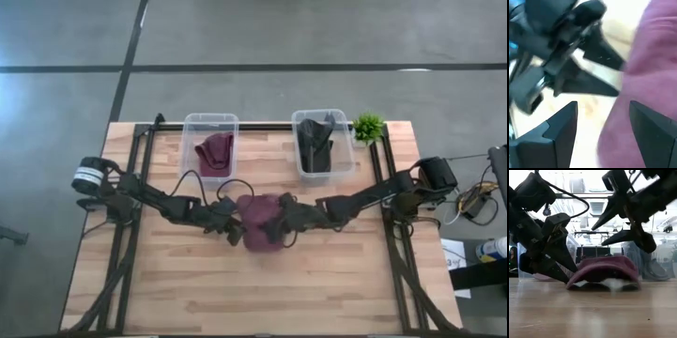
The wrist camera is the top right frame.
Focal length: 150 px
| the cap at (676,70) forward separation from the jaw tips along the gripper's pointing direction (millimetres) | 59 |
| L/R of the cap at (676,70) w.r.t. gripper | right |
